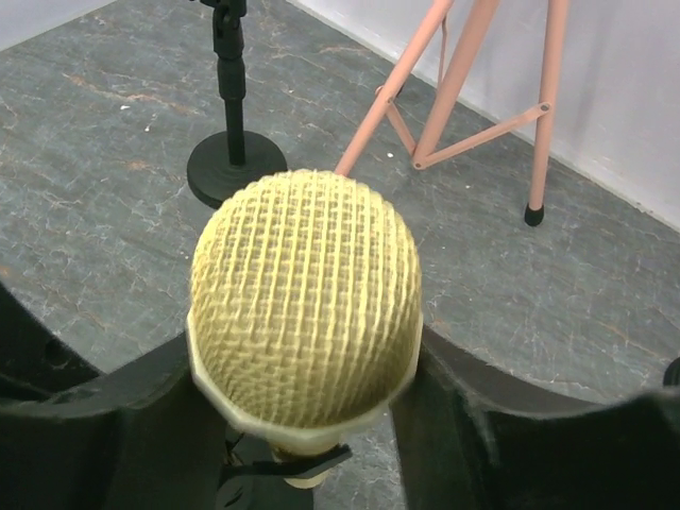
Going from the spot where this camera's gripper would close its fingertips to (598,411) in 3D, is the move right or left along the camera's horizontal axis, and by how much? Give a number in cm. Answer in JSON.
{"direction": "right", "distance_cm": 3.4}

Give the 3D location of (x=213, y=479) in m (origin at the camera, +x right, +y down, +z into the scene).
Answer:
(-0.033, 0.058, 0.117)

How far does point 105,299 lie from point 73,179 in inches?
6.04

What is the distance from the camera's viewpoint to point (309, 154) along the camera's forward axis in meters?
0.537

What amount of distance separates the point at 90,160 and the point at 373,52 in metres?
0.407

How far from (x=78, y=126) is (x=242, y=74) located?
246 millimetres

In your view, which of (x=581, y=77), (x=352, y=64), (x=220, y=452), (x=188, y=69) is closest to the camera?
(x=220, y=452)

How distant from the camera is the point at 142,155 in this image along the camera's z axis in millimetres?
501

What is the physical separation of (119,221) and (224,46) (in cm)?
20.7

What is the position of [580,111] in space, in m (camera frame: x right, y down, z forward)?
(0.290, -0.175, 0.572)

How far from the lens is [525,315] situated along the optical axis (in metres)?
0.466

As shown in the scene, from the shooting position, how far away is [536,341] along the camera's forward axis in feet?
1.486

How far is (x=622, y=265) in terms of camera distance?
51.9 centimetres

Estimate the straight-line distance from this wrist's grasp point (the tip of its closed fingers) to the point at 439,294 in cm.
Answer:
33.4

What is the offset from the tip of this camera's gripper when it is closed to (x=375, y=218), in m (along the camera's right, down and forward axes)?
(0.018, -0.025, -0.046)

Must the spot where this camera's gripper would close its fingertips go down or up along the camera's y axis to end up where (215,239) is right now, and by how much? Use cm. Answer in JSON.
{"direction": "up", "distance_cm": 2.1}

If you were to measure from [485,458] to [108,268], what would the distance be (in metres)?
0.432

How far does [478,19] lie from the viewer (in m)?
0.377

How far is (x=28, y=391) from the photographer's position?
0.121 meters

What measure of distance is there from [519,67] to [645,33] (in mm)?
133

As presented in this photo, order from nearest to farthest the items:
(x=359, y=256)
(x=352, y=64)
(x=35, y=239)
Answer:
(x=359, y=256), (x=35, y=239), (x=352, y=64)

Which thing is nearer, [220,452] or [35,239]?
[220,452]

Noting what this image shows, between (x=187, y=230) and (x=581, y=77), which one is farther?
(x=581, y=77)

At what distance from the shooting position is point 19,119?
1.648ft

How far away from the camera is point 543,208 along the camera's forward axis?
0.545 meters

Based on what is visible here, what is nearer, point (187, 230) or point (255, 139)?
point (187, 230)

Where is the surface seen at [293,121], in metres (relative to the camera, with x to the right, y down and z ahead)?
(-0.058, -0.164, 0.562)
